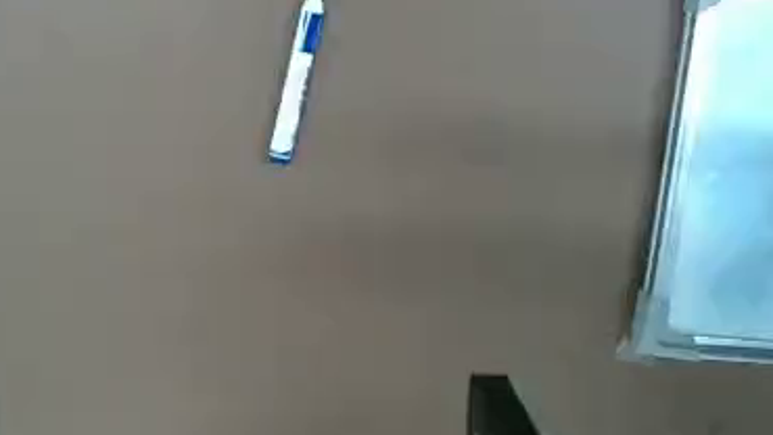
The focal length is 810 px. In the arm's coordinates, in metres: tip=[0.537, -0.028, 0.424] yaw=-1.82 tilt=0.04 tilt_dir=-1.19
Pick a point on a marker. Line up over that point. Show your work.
Marker: at (312, 7)
Spot straight below the gripper: (256, 133)
Gap right in the image ≈ 0.037 m
Gap up in the image ≈ 0.088 m
Image right, in the arm's axes = (cos(yaw), sin(yaw)) = (cos(-1.82), sin(-1.82)) = (-0.247, -0.969)
Image up, in the arm's axes = (-sin(yaw), cos(yaw)) = (0.969, -0.247)
Move = gap right * image right + gap up * image up = 0.037 * (-0.247, -0.969) + 0.088 * (0.969, -0.247) = (0.076, -0.058) m
Target = tip + move = (0.537, -0.028) + (0.076, -0.058) = (0.613, -0.086) m
Length of the move = sqrt(0.076^2 + (-0.058)^2) = 0.096 m
Lined up already (within 0.02 m)? 0.096 >= 0.02, so no
